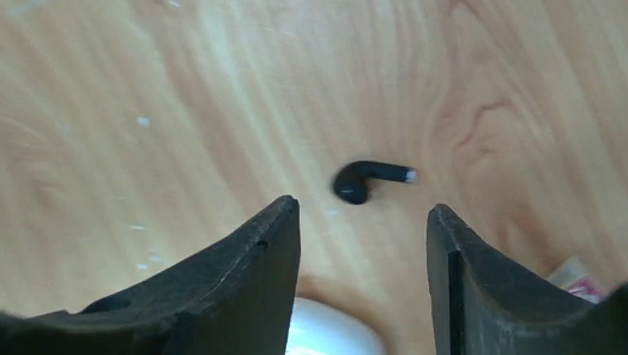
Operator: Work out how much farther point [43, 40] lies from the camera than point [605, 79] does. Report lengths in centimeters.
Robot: About 6.5cm
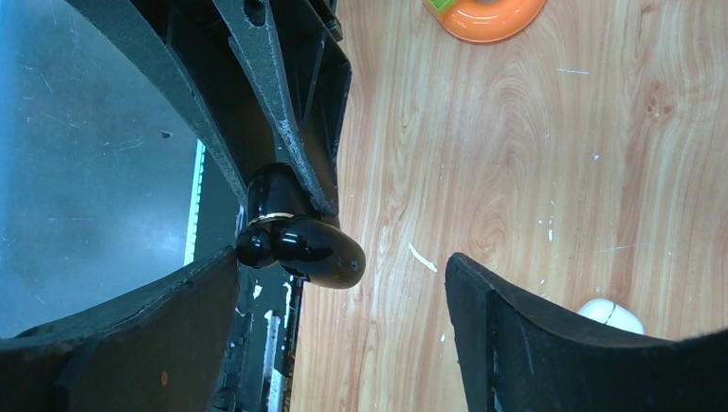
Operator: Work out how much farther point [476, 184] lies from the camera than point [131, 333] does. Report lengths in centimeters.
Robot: About 27.0cm
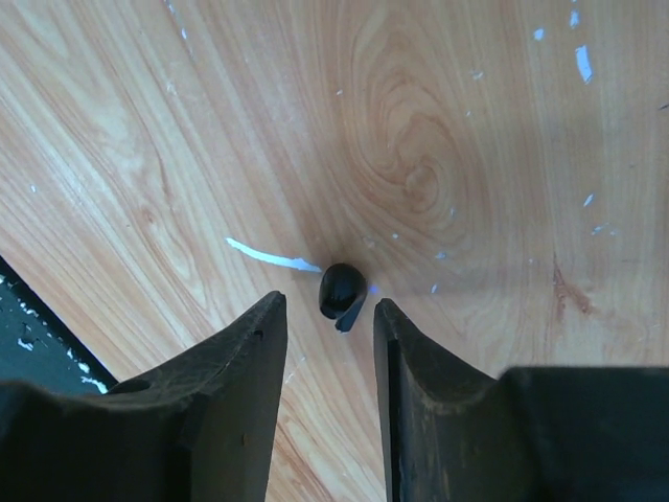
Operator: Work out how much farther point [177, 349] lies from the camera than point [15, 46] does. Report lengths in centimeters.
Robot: About 7.0cm
